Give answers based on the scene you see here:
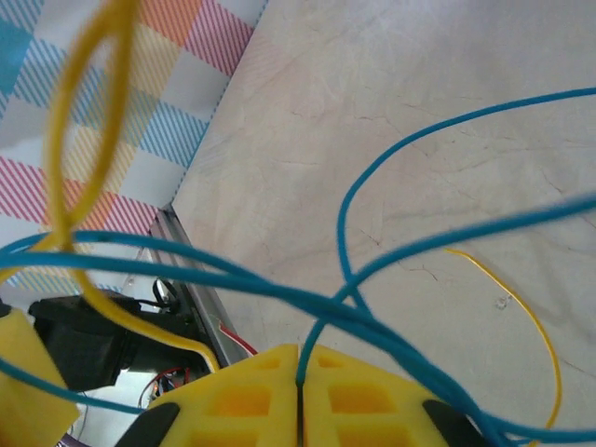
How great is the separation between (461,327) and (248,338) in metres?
0.200

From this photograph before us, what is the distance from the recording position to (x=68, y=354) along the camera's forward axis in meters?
0.304

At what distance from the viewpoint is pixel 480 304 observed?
188 mm

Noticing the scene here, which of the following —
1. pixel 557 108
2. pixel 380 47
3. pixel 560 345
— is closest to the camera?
pixel 560 345

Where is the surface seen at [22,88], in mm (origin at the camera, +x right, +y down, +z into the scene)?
(-374, -188, 500)

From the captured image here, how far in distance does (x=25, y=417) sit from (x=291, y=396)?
0.171 feet

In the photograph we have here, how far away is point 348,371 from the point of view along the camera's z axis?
0.074 m

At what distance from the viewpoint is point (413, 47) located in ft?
0.926

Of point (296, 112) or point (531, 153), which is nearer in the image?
point (531, 153)

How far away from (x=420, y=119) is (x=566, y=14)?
0.093 metres

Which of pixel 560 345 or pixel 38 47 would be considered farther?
pixel 38 47

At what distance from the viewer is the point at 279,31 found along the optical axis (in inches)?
19.08

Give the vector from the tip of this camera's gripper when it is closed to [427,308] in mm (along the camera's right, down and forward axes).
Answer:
(76, 13, 117)

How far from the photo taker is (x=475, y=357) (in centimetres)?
18.3

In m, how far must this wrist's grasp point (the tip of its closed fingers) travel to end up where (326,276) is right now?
0.190

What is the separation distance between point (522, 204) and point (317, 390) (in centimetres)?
17.0

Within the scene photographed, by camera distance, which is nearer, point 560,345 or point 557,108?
point 560,345

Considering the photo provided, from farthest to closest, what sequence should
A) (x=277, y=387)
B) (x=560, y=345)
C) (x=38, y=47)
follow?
(x=38, y=47), (x=560, y=345), (x=277, y=387)

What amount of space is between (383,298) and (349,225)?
65mm

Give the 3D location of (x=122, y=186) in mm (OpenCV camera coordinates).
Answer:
(-289, -64, 615)

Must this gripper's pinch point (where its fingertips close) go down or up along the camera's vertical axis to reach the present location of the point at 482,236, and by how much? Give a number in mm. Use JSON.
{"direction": "up", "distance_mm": 29}

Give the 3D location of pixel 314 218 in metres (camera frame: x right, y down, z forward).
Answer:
(0.018, -0.006, 0.314)

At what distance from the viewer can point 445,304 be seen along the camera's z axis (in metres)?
0.203

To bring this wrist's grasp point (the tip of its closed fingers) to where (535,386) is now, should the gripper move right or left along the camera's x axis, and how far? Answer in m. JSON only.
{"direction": "right", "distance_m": 0.106}

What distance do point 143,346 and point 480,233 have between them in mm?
316

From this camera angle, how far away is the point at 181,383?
38.4 centimetres

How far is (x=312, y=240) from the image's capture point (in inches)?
12.07
